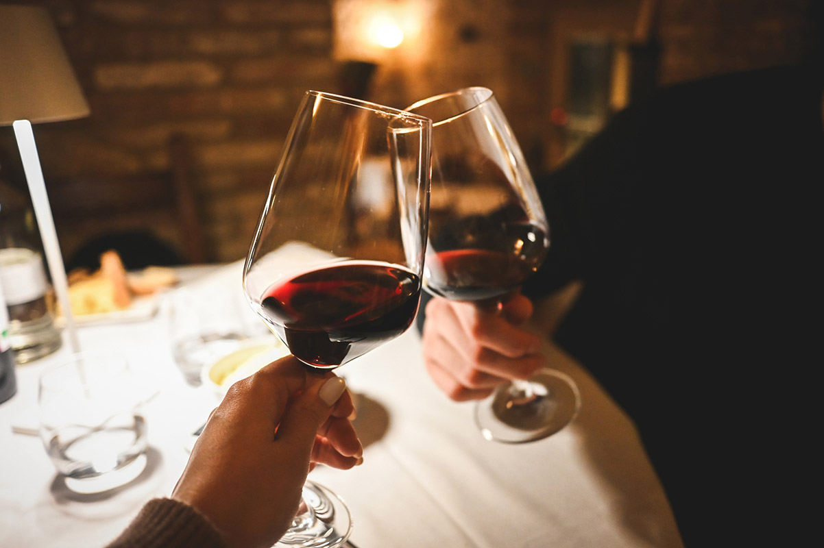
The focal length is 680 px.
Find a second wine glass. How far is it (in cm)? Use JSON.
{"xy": [342, 249], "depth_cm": 37.2}
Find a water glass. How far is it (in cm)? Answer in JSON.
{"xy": [94, 421], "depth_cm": 42.8}
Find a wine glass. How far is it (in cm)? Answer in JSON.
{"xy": [489, 245], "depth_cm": 46.1}
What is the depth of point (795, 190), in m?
0.626
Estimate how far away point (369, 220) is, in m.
0.363
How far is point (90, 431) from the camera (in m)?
0.435
